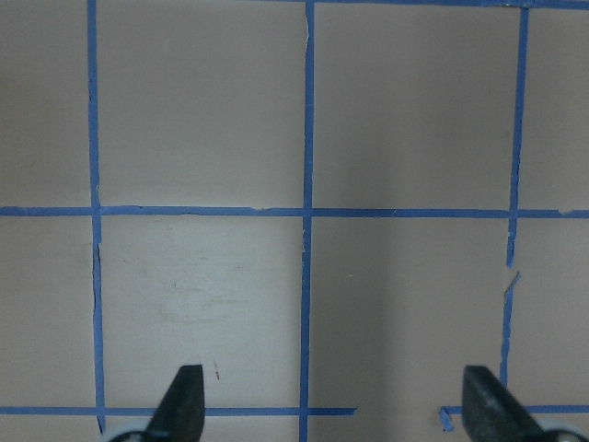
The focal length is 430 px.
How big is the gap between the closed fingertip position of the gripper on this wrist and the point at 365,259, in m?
0.346

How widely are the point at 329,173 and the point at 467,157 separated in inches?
6.37

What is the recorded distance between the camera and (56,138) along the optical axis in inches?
18.81

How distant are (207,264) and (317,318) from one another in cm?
14.3

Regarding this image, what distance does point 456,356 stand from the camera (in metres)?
0.512

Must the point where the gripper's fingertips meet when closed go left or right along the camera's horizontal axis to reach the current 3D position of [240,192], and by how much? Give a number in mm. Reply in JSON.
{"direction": "left", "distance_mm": 77}

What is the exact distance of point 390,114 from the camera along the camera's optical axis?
0.486m

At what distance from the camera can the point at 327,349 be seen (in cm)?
50.6

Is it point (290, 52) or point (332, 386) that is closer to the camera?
point (290, 52)

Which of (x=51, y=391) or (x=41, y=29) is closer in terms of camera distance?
(x=41, y=29)

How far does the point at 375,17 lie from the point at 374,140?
135 mm

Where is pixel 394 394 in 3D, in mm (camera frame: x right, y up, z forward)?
(117, -206, 513)

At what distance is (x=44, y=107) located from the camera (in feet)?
1.557

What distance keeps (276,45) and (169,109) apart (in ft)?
0.456

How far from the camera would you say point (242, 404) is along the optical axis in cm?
50.9

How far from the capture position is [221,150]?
1.589 ft

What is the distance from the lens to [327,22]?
476 mm

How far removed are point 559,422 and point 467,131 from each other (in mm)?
374

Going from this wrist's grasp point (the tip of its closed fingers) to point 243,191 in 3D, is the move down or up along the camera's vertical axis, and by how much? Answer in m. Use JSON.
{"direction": "up", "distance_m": 0.093}

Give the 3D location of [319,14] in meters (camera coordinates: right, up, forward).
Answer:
(0.025, 0.232, 0.475)

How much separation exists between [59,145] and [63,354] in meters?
0.241

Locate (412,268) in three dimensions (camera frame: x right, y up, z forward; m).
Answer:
(0.136, -0.054, 0.501)

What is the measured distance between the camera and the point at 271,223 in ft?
1.615

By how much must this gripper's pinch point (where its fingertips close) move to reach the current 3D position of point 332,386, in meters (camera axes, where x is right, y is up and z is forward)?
(0.030, -0.138, 0.350)
